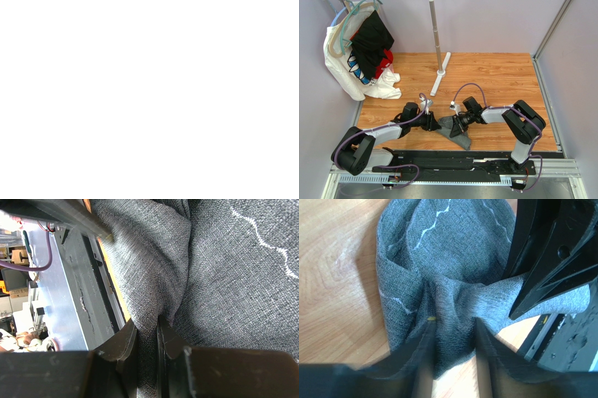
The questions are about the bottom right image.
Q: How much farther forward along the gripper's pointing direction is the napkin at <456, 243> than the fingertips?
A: 7.4 centimeters
